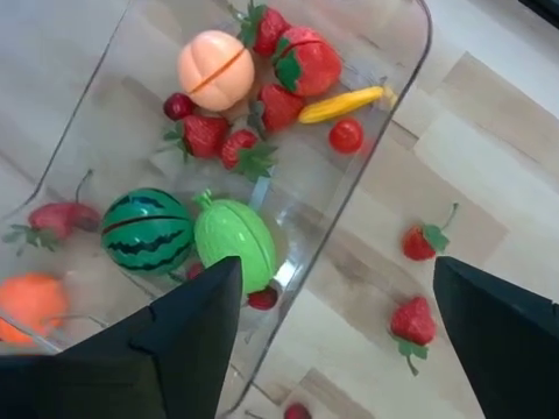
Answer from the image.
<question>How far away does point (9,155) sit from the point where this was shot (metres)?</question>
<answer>Approximately 0.339 metres.</answer>
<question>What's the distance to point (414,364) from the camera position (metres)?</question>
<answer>Depth: 0.283 metres.</answer>
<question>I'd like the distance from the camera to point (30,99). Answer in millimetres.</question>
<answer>Its depth is about 336 millimetres.</answer>
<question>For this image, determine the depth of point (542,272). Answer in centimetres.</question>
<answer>Point (542,272) sits about 26.6 centimetres away.</answer>
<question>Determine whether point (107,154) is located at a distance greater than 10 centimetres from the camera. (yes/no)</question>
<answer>Yes</answer>
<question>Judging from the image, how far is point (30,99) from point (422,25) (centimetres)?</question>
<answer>roughly 32.6 centimetres</answer>
